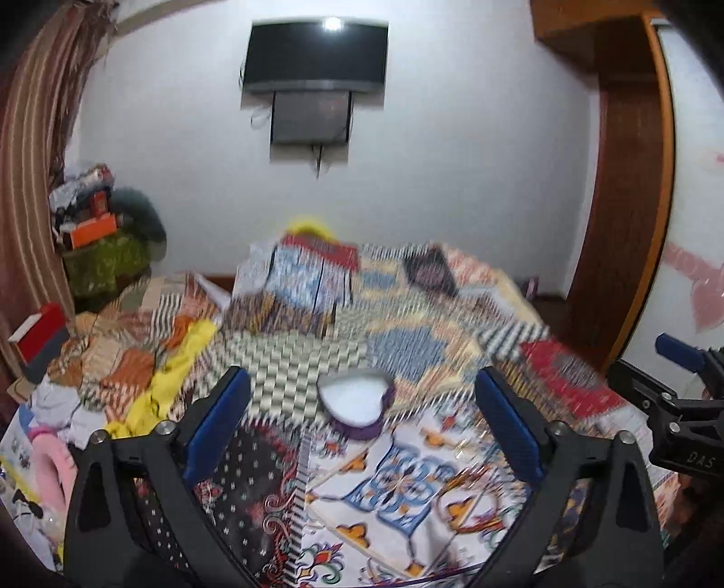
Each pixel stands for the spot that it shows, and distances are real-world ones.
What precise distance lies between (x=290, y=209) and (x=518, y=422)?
1503mm

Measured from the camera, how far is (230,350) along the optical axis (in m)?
0.401

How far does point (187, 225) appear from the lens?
1350mm

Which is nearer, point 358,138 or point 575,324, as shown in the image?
point 358,138

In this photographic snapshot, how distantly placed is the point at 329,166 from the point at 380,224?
1.406ft

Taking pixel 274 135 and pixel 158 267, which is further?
pixel 158 267

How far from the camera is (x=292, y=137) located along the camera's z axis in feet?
3.917

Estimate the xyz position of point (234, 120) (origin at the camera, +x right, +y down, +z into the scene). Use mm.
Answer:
(-678, -901, 1154)

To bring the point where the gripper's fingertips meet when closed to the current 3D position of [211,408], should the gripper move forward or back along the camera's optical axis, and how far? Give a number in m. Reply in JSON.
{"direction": "back", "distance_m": 0.049}

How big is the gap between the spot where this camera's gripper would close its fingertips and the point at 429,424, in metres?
0.194

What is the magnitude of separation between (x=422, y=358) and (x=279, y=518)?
0.974 ft

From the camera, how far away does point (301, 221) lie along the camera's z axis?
146.3cm

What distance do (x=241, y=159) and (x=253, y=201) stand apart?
0.247 meters

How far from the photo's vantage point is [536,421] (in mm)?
72

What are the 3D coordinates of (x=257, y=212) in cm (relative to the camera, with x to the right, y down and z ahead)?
(-57.7, -43.2, 140.0)

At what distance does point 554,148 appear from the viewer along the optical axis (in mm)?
1401

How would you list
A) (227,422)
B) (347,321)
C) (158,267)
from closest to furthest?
(227,422)
(347,321)
(158,267)

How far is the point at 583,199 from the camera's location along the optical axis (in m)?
1.594

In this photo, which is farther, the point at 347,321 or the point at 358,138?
the point at 358,138

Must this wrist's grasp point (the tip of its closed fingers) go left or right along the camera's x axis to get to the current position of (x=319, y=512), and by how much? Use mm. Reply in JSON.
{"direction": "left", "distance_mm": 40}

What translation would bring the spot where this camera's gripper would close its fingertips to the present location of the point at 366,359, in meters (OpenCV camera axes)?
(0.005, 0.066, 0.275)

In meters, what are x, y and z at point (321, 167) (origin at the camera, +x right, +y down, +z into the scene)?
(-0.218, -0.653, 1.348)

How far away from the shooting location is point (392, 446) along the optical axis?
10.44 inches

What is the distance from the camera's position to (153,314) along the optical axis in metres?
0.763

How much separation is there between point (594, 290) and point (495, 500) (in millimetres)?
2088

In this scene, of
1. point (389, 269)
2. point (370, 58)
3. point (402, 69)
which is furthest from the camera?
point (402, 69)

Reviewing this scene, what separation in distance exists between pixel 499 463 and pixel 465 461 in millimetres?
36
